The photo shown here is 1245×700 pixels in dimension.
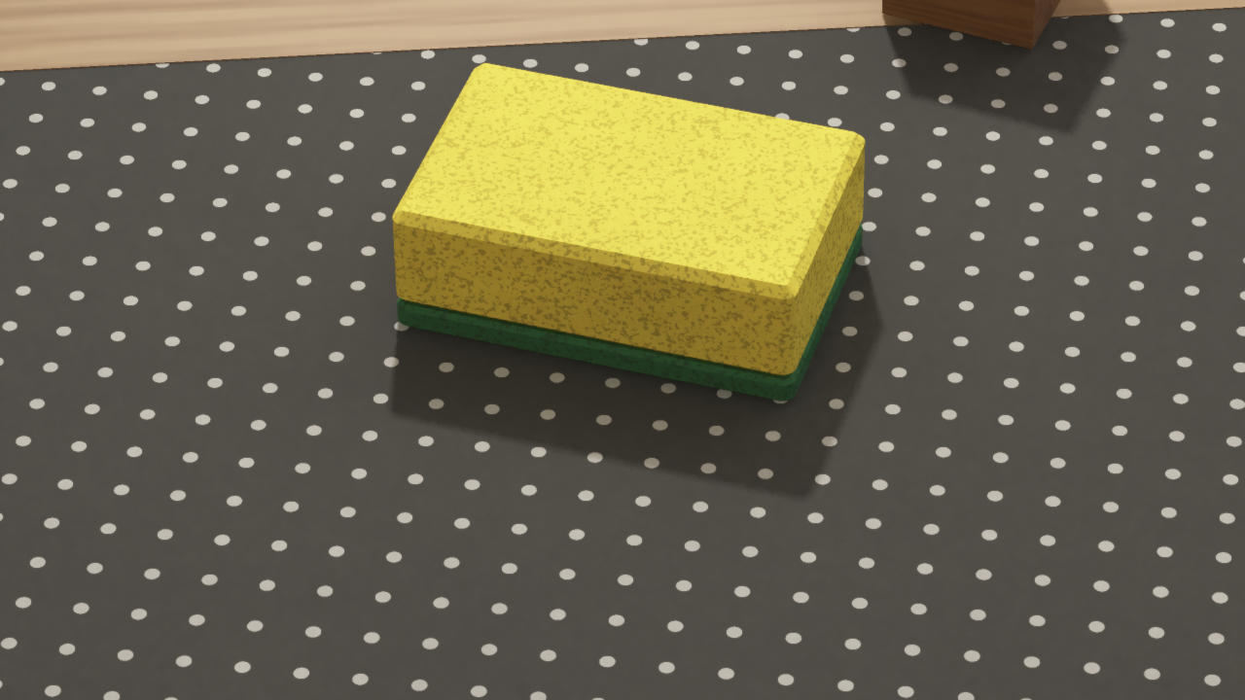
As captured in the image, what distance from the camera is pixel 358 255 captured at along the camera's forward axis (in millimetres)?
1037

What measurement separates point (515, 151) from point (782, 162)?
0.06 m

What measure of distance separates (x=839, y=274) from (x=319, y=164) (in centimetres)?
11.9

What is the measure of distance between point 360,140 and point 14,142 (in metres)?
0.07

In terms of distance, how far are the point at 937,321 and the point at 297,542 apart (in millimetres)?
144

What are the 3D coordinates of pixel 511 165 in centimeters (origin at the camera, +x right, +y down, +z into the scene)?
(-2.3, -3.8, 101.2)

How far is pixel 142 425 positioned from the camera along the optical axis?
39.25 inches

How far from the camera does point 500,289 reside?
100.3 centimetres

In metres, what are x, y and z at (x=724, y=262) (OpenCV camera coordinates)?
(0.020, -0.017, 0.987)

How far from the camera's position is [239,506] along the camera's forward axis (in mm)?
978

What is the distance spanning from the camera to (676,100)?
102.7cm

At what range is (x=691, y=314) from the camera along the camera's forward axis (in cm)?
99.2

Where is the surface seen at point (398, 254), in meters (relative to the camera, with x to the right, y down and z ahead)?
(-0.046, -0.020, 1.006)

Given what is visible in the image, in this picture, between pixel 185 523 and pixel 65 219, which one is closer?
pixel 185 523

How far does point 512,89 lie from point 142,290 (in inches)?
3.45

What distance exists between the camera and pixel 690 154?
101.4cm

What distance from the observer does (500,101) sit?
102.8cm

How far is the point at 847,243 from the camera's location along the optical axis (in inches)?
40.24

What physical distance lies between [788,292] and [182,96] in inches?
6.58
